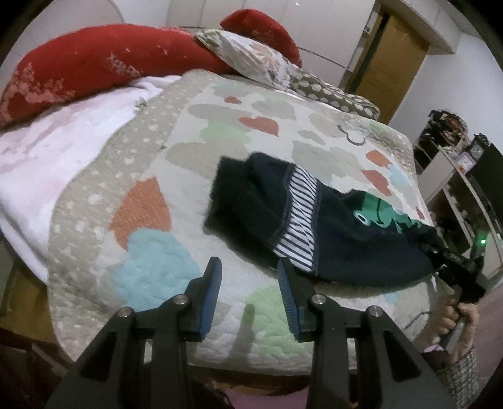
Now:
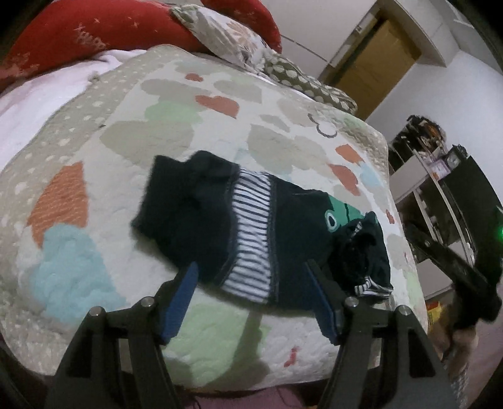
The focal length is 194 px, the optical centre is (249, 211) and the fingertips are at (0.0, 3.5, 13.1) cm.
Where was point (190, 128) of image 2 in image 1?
[244, 147]
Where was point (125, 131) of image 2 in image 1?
[187, 151]
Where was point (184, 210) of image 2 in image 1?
[251, 207]
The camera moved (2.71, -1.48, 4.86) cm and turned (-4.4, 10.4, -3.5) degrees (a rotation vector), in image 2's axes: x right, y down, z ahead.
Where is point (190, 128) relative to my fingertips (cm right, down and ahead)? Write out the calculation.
Same point in image 1: (244, 147)
Lens distortion: too large to triangulate
Depth ~ 25.6 cm
Right of the camera ~ -8.7 cm
Down from the camera ~ -12.2 cm
Offset = (right, down, depth) - fingertips = (-8.7, -12.2, 25.6) - (0.0, 3.5, 13.1) = (-8.7, -15.7, 12.5) cm
Between the fingers? no
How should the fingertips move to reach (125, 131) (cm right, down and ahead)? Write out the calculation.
Same point in image 1: (187, 151)
Lens distortion: too large to triangulate
Depth ~ 20.2 cm
Right of the camera ~ -16.5 cm
Down from the camera ~ -10.6 cm
Offset = (right, down, depth) - fingertips = (-16.5, -10.6, 20.2) - (0.0, 3.5, 13.1) = (-16.5, -14.1, 7.1) cm
Between the fingers? no
